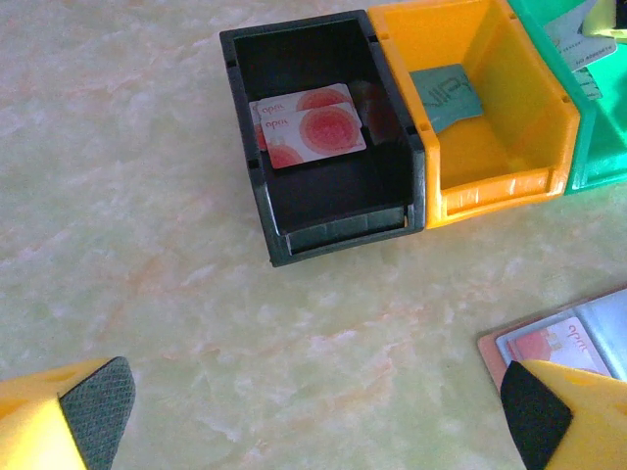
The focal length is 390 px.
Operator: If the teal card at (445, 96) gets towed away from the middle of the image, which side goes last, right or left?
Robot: left
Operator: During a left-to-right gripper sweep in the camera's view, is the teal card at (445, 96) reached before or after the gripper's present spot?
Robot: after
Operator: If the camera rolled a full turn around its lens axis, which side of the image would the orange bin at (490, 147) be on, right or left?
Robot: right
